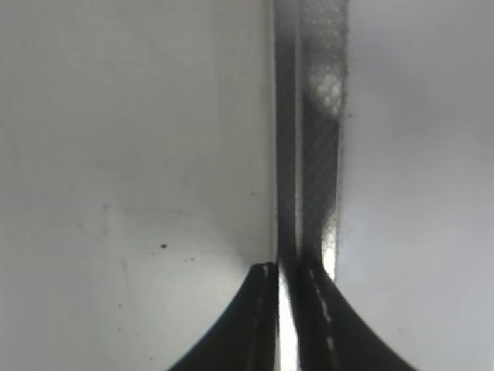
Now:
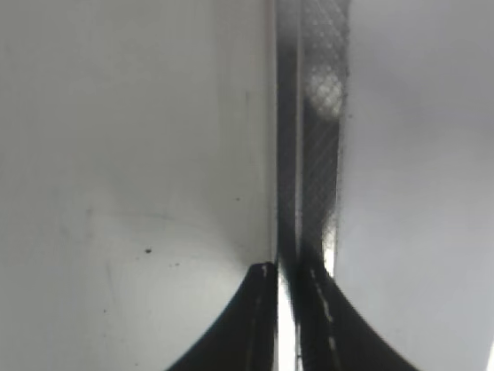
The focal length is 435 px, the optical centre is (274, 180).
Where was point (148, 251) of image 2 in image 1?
[163, 246]
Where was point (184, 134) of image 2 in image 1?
[196, 131]
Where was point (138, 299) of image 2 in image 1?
[152, 294]
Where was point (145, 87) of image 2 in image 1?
[158, 85]
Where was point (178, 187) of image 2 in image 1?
[190, 184]
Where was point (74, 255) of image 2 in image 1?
[89, 250]
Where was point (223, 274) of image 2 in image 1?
[230, 271]
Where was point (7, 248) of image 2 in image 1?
[24, 244]
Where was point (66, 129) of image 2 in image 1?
[81, 127]
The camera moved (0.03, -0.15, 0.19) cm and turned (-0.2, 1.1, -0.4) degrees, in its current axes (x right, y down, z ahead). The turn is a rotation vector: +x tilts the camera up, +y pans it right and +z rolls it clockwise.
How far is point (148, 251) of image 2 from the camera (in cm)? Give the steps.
Same point in image 1: (163, 246)
Lens distortion: small
With the camera's turn undone = (163, 246) rotated by (0.2, -1.1, 0.4) degrees = (154, 244)
Parallax in y = 244 - 251 = -7 px, too small to triangulate
Estimated depth ~ 12.1 cm
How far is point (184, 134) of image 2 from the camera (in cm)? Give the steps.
Same point in image 1: (196, 131)
Lens distortion: small
With the camera's turn undone = (196, 131) rotated by (0.2, -1.1, 0.4) degrees = (188, 129)
Parallax in y = 129 - 134 = -5 px, too small to triangulate
Estimated depth ~ 10.8 cm
